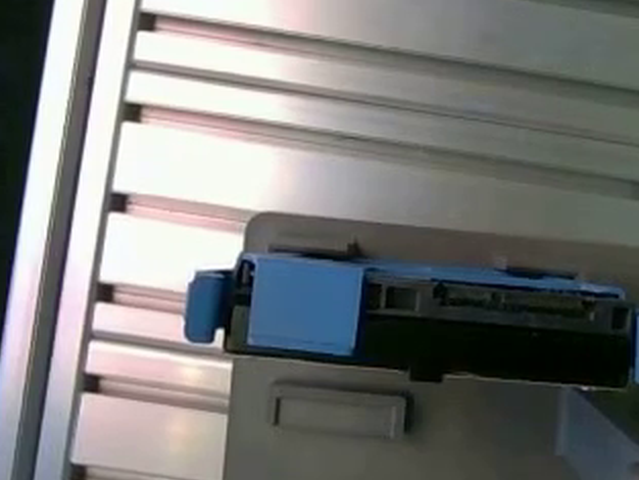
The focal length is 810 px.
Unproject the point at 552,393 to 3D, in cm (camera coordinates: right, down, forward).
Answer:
(10.0, 6.6, 33.7)

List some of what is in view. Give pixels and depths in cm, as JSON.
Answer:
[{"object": "disk", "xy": [431, 319], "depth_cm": 19.3}]

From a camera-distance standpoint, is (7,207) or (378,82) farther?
(7,207)

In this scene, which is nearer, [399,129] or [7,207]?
[399,129]

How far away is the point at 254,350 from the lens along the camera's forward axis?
0.650ft

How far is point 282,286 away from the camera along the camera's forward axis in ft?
0.637

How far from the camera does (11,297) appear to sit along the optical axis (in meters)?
0.369

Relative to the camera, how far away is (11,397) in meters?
0.369

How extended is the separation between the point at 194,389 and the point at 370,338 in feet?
0.607

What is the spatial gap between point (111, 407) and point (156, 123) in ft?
0.411

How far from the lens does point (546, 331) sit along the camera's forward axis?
0.192 meters

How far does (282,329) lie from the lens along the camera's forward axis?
0.194 m

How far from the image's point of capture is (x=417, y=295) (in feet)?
0.645

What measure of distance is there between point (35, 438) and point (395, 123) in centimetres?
21.0

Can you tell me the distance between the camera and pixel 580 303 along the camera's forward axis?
19.4 centimetres

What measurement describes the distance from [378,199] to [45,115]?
14.8 centimetres

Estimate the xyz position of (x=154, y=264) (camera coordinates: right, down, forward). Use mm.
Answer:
(-71, 11, 364)

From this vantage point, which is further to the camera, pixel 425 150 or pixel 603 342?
pixel 425 150
